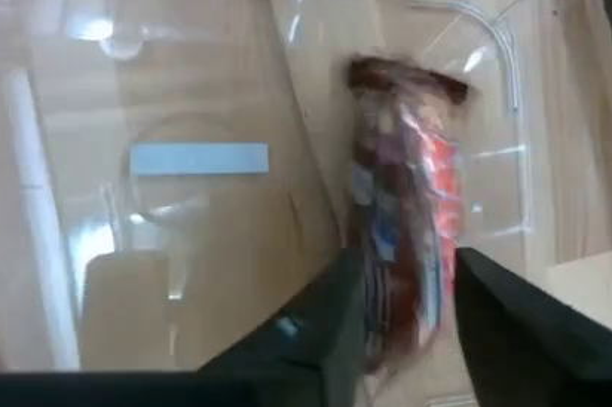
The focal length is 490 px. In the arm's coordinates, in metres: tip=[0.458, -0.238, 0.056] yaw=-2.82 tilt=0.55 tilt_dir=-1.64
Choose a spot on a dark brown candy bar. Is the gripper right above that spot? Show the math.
Dark brown candy bar: pixel (403, 225)
Going straight down, the gripper lands at: (388, 272)
Offset right in the picture: about 0.003 m
Offset up in the picture: about 0.013 m
Picture right, in the arm's axes = (cos(yaw), sin(yaw)) = (cos(-2.82), sin(-2.82)) = (-0.949, -0.316)
Picture up, in the arm's axes = (-sin(yaw), cos(yaw)) = (0.316, -0.949)
Move = offset right * picture right + offset up * picture up = 0.003 * (-0.949, -0.316) + 0.013 * (0.316, -0.949) = (0.001, -0.013) m
Target = tip + move = (0.458, -0.238) + (0.001, -0.013) = (0.459, -0.251) m
Length of the move = sqrt(0.001^2 + (-0.013)^2) = 0.013 m
Lined up (within 0.02 m)? 0.013 < 0.02, so yes
